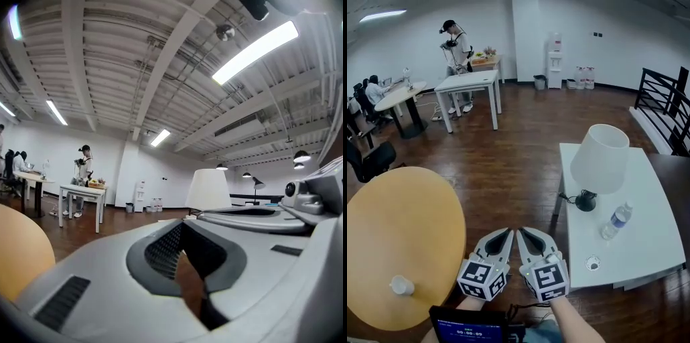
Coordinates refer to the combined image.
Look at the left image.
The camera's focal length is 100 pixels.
the surface at (x=90, y=206) distance to camera (cm): 268
distance camera to the lamp at (x=209, y=190) (cm): 37
the surface at (x=195, y=98) observed depth (cm): 185
depth to the surface at (x=194, y=106) (cm): 210
the surface at (x=104, y=124) camera depth (cm): 318
